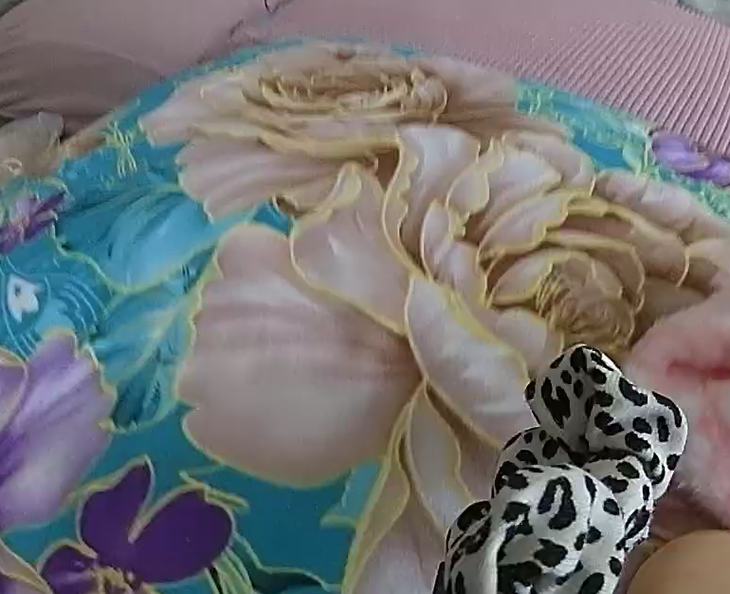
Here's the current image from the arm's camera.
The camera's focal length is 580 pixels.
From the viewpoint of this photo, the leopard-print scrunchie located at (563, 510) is 8.2 centimeters away.
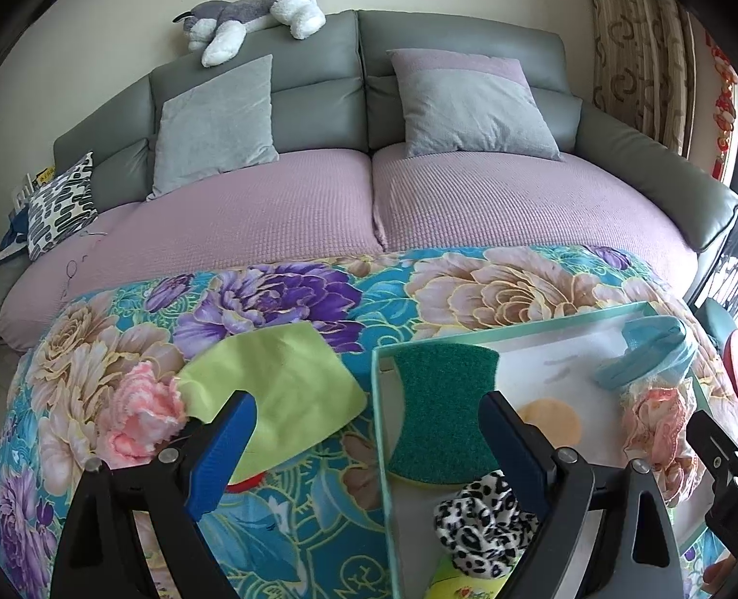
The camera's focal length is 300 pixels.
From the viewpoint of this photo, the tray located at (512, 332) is 21.2 centimeters away.
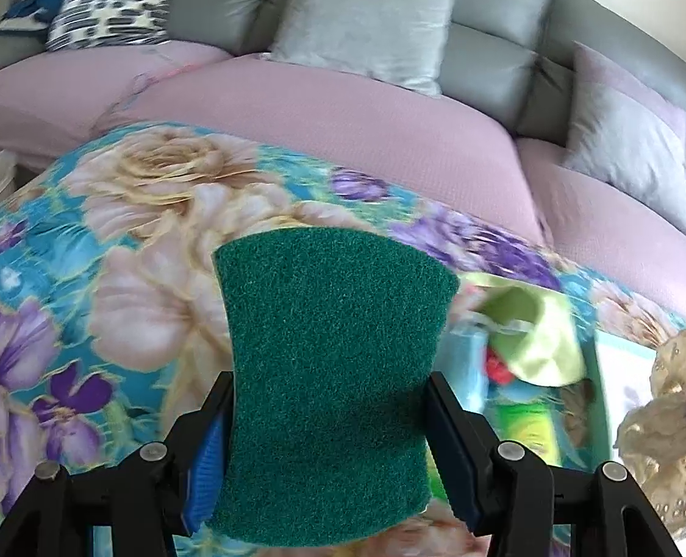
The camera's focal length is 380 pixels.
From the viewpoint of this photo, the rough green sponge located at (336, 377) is 9.9 centimeters away.
